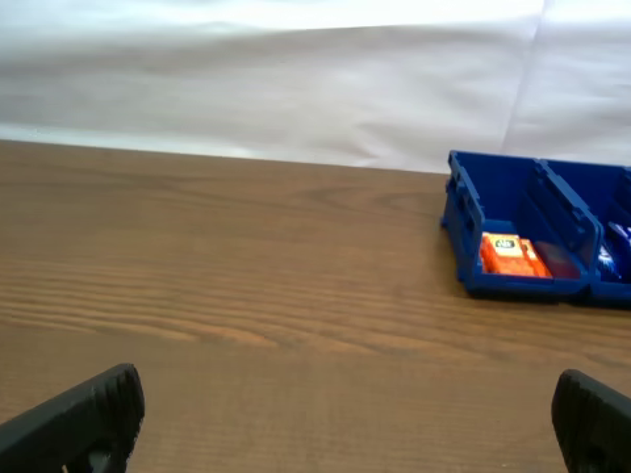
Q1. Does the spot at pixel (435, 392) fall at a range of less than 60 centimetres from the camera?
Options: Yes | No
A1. Yes

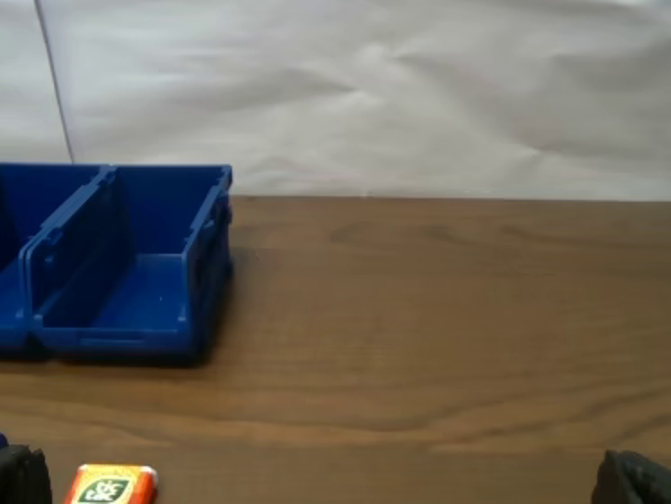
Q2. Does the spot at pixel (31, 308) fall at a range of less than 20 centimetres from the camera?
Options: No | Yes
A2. No

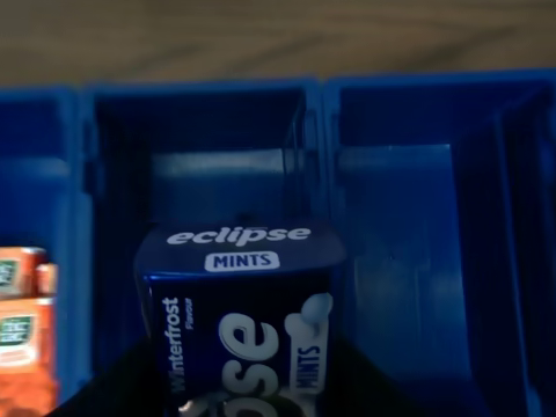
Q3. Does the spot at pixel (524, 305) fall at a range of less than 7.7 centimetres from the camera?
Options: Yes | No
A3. No

